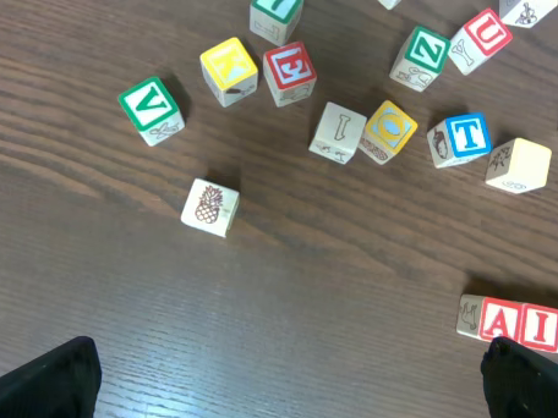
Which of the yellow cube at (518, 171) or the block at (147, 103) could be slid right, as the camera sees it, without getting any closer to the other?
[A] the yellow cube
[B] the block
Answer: [A] the yellow cube
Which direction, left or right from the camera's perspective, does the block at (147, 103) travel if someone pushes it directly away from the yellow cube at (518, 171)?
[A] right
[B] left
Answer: [B] left
